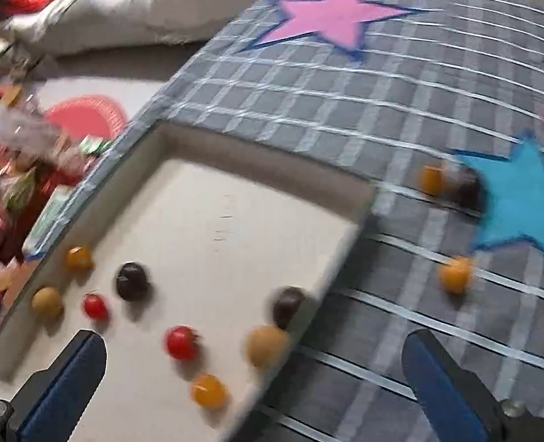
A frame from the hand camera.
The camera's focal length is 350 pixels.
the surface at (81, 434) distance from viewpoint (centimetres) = 19.4
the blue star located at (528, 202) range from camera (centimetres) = 21.0
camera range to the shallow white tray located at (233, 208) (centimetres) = 26.5
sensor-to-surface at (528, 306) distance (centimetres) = 17.5
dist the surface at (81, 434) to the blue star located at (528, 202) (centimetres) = 36.7
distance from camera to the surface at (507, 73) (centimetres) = 28.0
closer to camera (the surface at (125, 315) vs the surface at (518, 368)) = surface at (518, 368)
